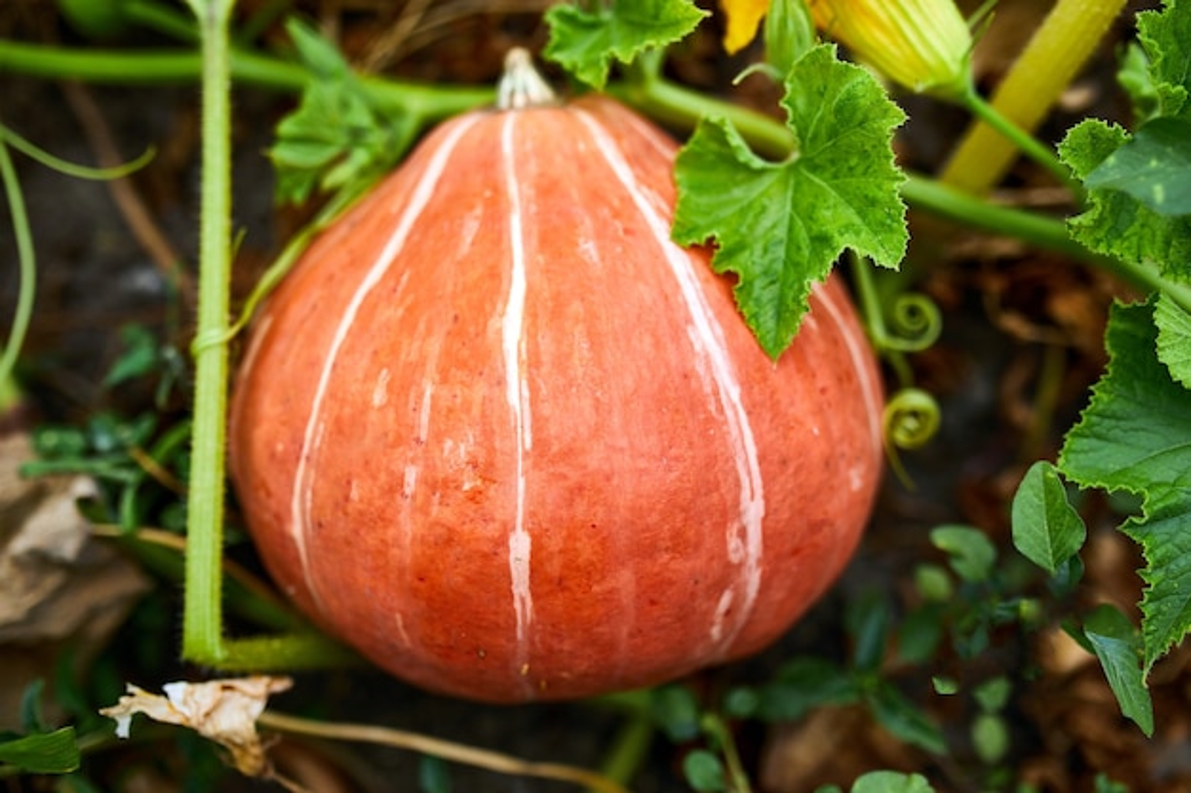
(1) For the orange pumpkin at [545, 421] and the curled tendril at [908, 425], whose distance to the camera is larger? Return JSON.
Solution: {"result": "curled tendril"}
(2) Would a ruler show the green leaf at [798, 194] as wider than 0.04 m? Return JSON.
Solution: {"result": true}
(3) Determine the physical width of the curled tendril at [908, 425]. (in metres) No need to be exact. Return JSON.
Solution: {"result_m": 0.02}
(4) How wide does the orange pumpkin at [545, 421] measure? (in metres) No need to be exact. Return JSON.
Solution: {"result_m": 0.23}
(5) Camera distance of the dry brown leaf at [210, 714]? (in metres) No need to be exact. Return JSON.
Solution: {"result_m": 0.72}
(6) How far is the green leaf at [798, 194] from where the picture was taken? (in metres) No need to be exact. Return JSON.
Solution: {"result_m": 0.70}
